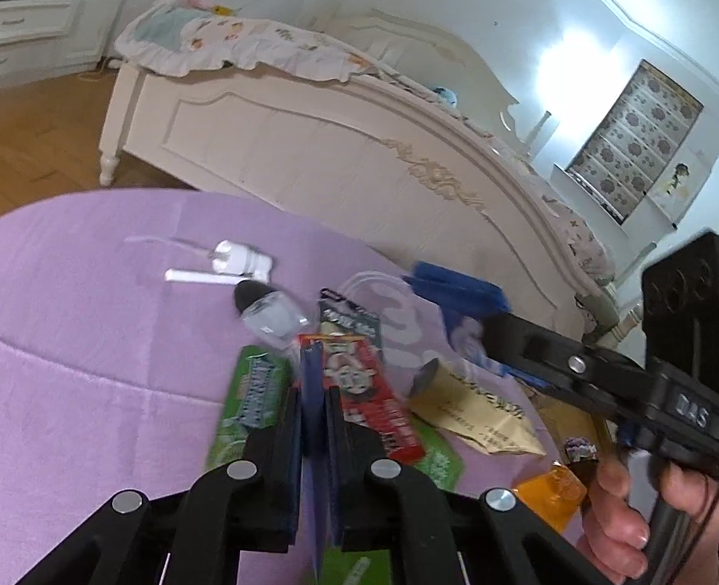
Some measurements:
Distance of pixel (419, 39) from camera < 4000 mm? Answer yes or no. Answer: Yes.
Any white bed in view? Answer yes or no. Answer: Yes.
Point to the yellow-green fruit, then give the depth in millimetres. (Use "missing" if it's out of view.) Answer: missing
Where in the image can you see the purple cloth? (Use "missing" if it's out of view.) Answer: (22, 387)
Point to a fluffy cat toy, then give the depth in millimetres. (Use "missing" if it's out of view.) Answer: missing
What's the depth of the orange wrapper at (552, 492) in this frame, in millimetres? Reply in plain English. (Use "missing" if it's out of view.) Answer: I'd say 254 mm.
How far is pixel (123, 358) from me, looking through this camera, in millimetres? Reply in plain English. Answer: About 161 mm from the camera.
